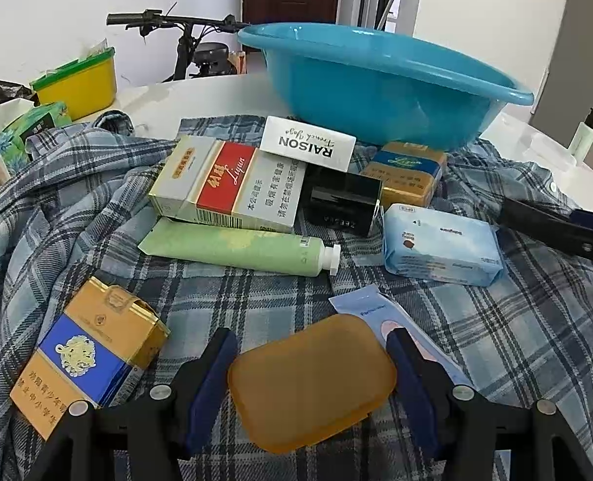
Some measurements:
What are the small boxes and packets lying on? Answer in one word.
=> Cloth
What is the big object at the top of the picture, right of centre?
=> a blue plastic basin
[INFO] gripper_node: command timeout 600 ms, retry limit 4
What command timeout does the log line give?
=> 600 ms
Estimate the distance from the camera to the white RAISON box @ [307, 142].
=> 17.4 cm
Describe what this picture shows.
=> A gripper holds a rounded amber object above a plaid cloth scattered with small boxes, packets and a tube, with household items behind.
